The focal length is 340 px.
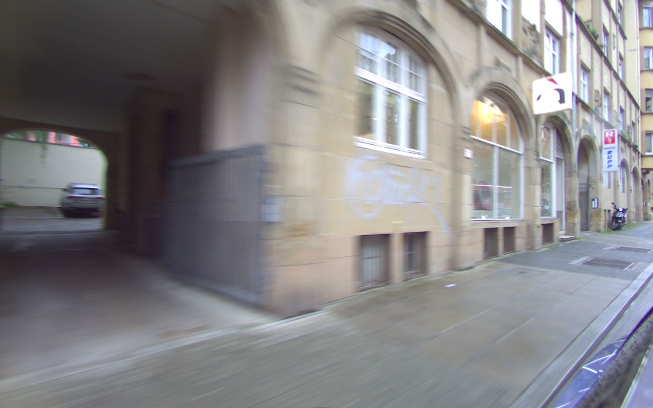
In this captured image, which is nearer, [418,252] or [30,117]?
[418,252]

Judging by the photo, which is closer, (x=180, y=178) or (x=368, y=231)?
(x=368, y=231)

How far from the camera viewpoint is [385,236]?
5.99 metres

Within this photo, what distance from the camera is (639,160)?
75.0ft

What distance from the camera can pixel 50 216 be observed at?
18695mm

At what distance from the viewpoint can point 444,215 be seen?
22.6 feet

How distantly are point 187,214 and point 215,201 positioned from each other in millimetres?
903

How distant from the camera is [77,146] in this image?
914 inches

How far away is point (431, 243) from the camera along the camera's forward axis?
6.60 m

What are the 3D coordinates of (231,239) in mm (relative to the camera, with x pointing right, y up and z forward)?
(-1283, -537, 4778)

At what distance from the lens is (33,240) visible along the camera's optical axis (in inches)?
386

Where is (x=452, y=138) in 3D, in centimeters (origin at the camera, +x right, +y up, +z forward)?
(275, 125, 713)

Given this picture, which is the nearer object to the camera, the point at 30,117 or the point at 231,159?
the point at 231,159

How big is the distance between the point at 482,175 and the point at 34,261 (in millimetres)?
11937

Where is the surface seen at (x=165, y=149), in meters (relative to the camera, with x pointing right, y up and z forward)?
(-5.00, 1.57, 10.76)

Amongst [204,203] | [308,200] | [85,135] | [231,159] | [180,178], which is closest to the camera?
[308,200]

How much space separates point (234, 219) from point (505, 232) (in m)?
8.00

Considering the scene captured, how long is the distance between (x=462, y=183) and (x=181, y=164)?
18.1 feet

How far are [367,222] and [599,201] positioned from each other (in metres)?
16.0

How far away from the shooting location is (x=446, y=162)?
698cm

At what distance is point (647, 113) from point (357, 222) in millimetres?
32623

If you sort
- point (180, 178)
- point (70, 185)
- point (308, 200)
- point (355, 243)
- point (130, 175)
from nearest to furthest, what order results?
point (308, 200), point (180, 178), point (355, 243), point (130, 175), point (70, 185)

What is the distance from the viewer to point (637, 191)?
21.6 metres
